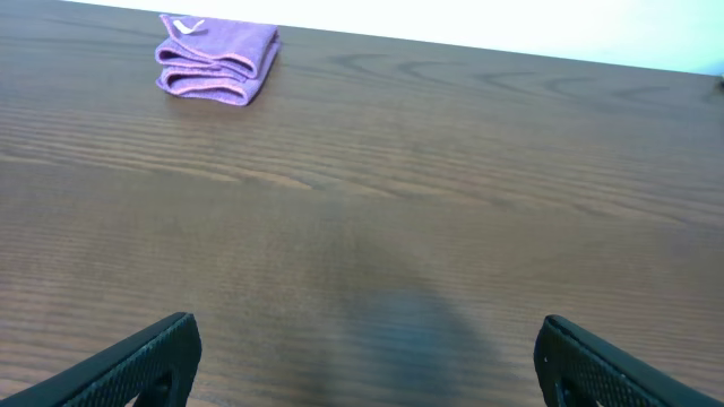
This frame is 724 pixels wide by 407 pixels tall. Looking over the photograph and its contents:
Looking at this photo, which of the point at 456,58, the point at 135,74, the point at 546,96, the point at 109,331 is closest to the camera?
the point at 109,331

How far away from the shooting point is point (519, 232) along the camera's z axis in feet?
1.02

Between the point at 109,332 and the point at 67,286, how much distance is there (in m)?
0.05

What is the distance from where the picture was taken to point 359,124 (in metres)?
0.40

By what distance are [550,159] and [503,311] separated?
20.5 centimetres

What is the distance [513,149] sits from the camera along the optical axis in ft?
1.29

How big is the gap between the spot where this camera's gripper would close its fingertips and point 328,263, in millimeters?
176

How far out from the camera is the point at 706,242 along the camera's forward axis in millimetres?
324

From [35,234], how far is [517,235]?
1.205ft

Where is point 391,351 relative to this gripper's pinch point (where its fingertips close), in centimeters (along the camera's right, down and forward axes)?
(1.8, 5.8, 13.3)

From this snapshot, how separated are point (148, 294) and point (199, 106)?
0.23 metres

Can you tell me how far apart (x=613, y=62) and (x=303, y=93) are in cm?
52.2

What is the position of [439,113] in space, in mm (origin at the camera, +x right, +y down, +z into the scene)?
(87, -106, 429)

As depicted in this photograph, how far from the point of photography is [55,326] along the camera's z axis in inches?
8.61

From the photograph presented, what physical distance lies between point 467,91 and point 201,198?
1.142 ft

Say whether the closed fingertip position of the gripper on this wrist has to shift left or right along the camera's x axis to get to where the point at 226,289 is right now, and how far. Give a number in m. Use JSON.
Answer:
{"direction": "left", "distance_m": 0.092}

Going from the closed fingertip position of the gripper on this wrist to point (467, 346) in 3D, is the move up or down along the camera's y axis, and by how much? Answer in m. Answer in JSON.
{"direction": "down", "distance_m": 0.058}

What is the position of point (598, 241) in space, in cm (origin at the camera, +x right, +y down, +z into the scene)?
(20.0, 3.2, 31.2)

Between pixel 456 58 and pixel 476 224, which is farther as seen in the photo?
pixel 456 58

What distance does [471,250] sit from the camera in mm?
291

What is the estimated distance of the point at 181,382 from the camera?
0.287 feet

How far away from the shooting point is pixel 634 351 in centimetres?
24.4

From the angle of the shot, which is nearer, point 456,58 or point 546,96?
point 546,96

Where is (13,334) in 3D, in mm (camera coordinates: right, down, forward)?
(-206, 76, 213)

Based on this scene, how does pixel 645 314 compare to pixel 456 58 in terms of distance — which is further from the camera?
pixel 456 58

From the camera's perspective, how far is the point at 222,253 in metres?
0.27

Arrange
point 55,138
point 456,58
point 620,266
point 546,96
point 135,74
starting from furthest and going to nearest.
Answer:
point 456,58, point 546,96, point 135,74, point 55,138, point 620,266
